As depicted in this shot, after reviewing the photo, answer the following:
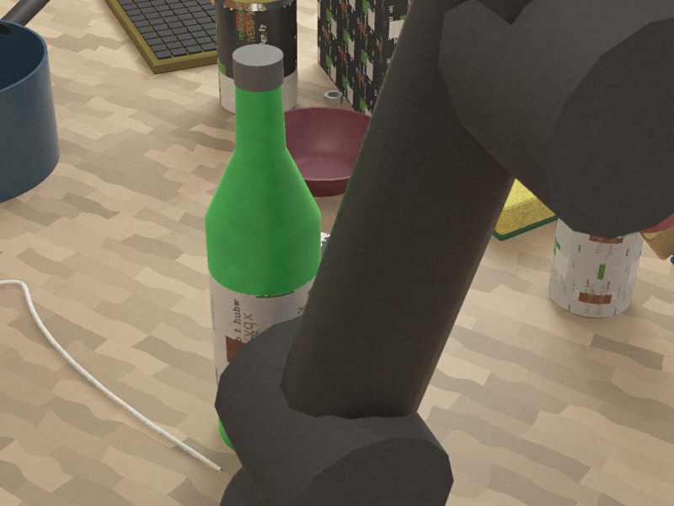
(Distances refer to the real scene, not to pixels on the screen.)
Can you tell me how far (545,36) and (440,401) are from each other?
431 mm

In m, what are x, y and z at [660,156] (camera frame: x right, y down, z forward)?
(0.145, -0.043, 0.490)

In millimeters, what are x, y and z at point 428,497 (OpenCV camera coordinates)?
(54, 145, 651)

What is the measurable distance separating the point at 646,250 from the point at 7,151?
1.997ft

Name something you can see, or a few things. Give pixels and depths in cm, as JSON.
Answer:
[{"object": "nut", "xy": [333, 98], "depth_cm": 123.3}]

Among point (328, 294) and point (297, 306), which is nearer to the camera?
point (328, 294)

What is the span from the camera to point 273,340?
677 mm

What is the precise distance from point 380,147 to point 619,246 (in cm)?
38.3

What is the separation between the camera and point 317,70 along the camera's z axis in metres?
1.31

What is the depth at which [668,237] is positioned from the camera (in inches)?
24.79

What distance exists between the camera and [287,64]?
46.67 inches

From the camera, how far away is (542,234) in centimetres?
103.5

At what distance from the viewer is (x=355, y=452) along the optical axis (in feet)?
1.97

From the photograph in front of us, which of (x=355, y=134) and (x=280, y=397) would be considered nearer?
(x=280, y=397)

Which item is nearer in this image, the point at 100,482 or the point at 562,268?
the point at 100,482

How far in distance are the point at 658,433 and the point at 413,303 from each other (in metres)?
0.33

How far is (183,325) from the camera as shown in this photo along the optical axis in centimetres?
91.9

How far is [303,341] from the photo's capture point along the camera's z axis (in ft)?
2.06
